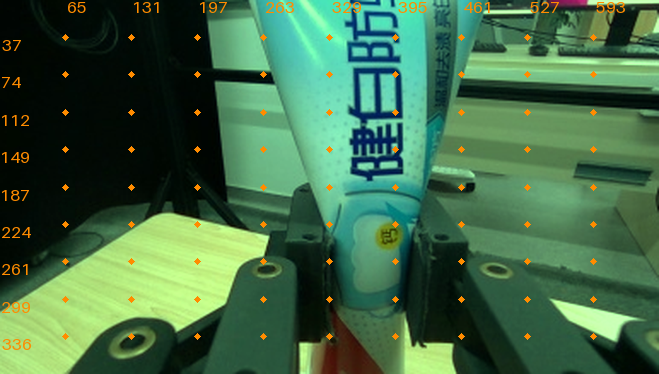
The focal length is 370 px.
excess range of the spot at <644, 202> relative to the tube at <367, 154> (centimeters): 137
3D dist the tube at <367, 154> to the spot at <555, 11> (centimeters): 172
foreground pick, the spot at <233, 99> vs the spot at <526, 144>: spot at <526, 144>
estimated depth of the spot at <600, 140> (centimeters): 119
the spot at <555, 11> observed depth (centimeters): 141
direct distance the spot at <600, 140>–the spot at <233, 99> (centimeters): 136
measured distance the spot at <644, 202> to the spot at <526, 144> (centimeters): 61
